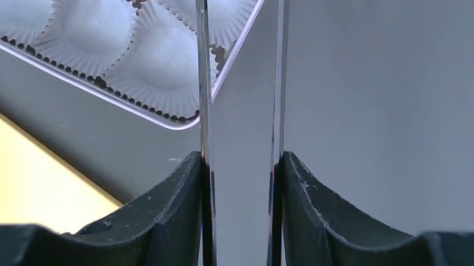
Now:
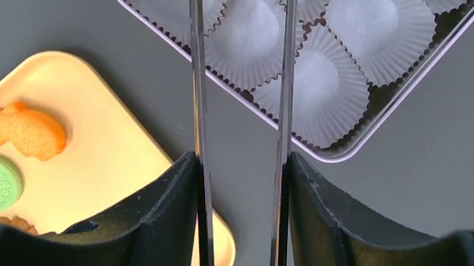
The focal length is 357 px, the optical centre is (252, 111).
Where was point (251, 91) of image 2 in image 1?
[103, 76]
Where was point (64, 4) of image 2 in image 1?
out of view
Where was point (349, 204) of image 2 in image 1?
on the gripper
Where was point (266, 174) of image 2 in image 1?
[156, 154]
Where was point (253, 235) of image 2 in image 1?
hidden
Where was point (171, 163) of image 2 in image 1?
[60, 160]
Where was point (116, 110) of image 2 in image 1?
out of view
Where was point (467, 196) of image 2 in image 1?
[357, 138]
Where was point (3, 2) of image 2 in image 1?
out of view
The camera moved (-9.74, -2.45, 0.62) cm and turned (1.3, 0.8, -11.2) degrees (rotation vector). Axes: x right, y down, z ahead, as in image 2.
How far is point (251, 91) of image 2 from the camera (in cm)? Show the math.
In image 1: (103, 76)
Lens distortion: small
Without the rotation = (103, 76) rotated by (-1.3, -0.8, 11.2) degrees = (106, 55)
Disparity in x = 106 - 251 = -145 px
Pixels from centre = 106 - 252 = -146 px
Depth = (focal length * move right - pixels from centre * move ahead) / disparity = (357 * (-9.74) - (-146) * 0.62) / (-145) = (-3477.18 - (-90.52)) / (-145) = -3386.66 / (-145) = 23.4 cm
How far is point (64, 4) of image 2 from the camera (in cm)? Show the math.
In image 1: out of view, so can't triangulate
Depth: about 25.0 cm
